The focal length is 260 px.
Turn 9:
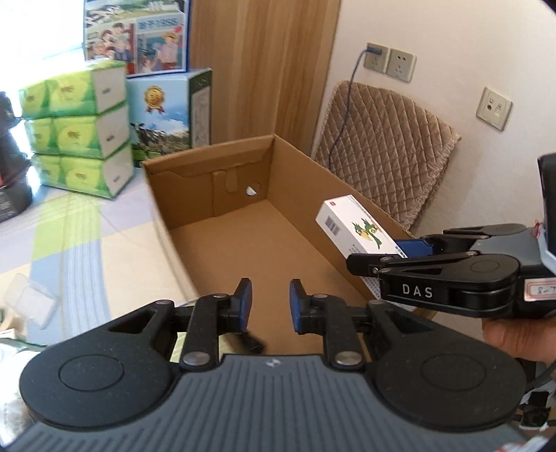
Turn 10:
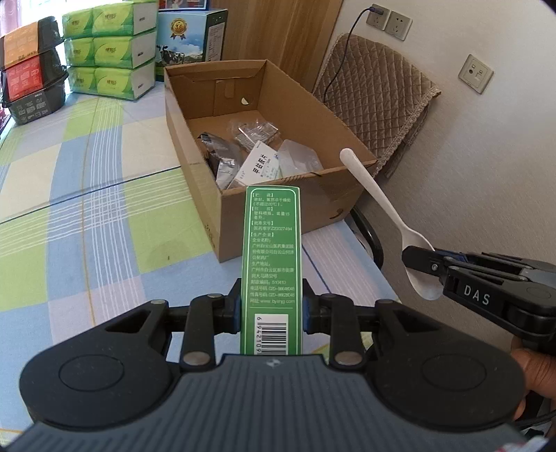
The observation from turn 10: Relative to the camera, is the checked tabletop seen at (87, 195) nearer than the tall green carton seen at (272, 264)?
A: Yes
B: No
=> B
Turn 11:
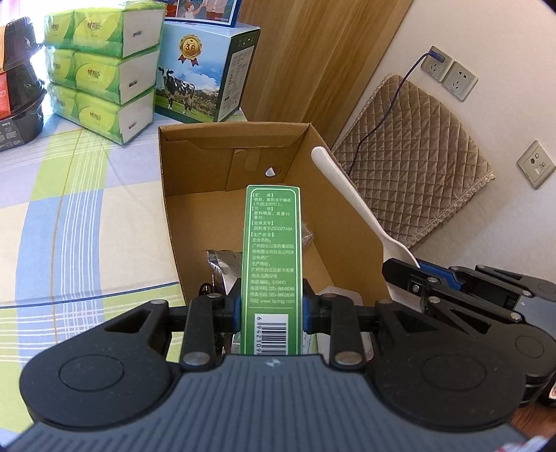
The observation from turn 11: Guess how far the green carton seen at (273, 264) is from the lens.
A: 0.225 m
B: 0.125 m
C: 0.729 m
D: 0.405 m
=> B
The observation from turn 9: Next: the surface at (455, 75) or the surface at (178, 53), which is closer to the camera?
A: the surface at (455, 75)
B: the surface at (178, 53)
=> B
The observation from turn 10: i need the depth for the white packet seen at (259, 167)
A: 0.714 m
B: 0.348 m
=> B
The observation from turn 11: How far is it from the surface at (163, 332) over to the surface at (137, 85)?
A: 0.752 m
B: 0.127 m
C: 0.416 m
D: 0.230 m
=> C
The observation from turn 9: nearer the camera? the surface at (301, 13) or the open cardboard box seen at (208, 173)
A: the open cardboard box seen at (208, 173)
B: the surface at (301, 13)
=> A
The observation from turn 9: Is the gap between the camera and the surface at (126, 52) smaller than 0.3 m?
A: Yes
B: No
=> B
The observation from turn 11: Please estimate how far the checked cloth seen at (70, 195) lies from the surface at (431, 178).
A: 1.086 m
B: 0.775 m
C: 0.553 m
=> B
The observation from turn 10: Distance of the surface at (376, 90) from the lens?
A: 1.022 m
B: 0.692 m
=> B
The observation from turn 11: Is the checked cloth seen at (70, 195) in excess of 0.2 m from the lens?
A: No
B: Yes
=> B
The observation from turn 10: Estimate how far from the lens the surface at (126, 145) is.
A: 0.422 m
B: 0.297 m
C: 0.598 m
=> A
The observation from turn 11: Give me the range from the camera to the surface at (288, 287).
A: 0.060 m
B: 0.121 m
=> B
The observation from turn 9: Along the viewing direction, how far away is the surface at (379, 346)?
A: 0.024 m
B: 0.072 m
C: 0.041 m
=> B
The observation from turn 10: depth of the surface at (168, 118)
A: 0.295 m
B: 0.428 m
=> B
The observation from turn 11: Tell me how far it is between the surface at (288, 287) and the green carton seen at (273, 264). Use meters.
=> 0.013 m
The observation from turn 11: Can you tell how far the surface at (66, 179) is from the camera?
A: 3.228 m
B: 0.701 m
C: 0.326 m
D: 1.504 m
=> C
